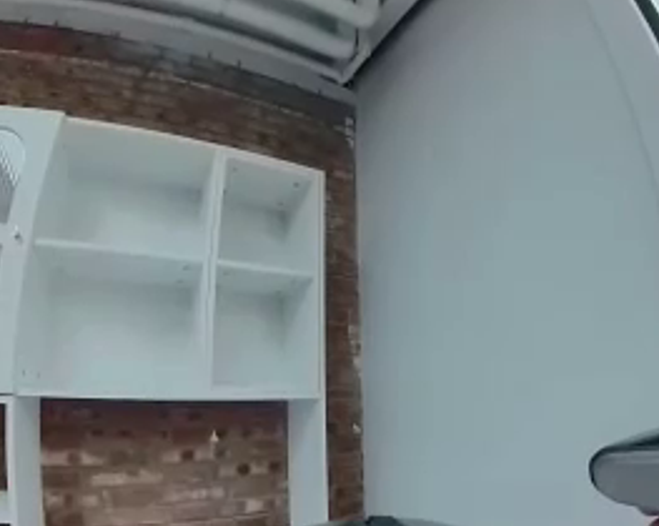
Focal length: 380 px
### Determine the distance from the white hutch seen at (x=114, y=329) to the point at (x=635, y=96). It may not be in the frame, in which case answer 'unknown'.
1332 mm

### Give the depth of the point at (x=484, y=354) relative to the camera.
862 mm

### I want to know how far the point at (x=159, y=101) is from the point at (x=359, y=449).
1449 mm

